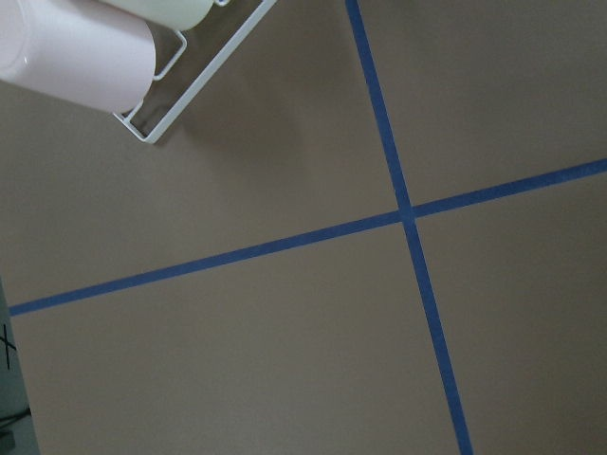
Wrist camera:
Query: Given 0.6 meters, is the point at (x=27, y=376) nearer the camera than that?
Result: Yep
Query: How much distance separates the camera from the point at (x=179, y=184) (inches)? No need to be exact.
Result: The depth is 16 inches.
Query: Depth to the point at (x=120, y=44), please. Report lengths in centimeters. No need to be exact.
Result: The camera is 30 centimeters from the point at (x=120, y=44).
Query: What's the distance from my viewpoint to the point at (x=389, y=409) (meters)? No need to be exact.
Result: About 0.37 meters from the camera.
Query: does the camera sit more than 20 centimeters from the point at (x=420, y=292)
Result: Yep
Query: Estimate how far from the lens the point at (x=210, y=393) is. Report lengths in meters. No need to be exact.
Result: I'd estimate 0.40 meters.
